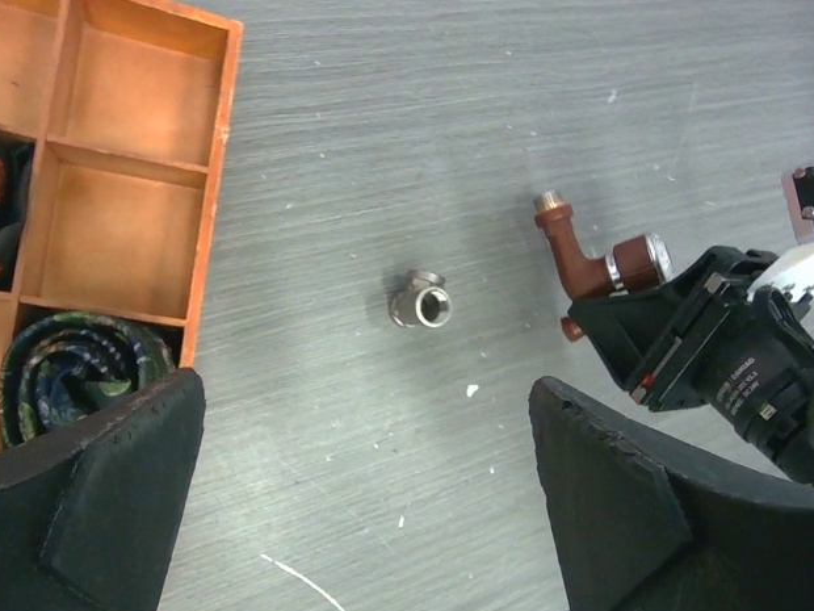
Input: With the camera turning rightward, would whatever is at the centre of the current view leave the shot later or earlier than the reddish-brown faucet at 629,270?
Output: Earlier.
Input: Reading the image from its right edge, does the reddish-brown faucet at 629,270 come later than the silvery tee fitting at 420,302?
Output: No.
